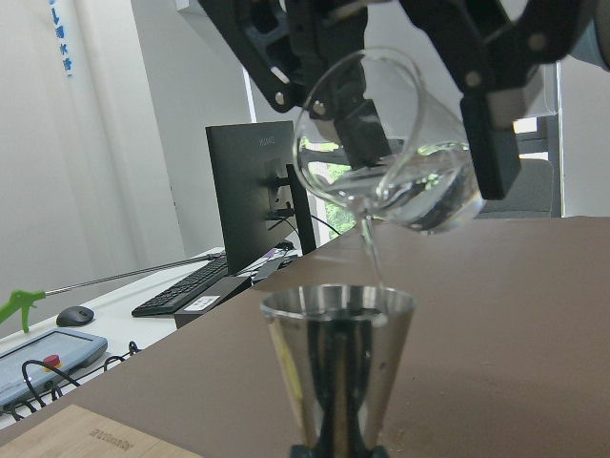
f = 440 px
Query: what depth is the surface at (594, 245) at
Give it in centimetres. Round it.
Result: Depth: 88 cm.
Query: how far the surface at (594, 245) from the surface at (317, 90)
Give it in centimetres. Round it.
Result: Estimated: 92 cm.
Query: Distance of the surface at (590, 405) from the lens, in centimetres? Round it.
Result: It's about 44 cm away.
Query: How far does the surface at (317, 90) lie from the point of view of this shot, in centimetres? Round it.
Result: 17 cm from the camera.
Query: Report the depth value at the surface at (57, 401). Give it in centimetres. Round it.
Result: That's 61 cm.
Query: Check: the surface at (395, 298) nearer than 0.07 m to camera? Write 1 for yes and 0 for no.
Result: 0
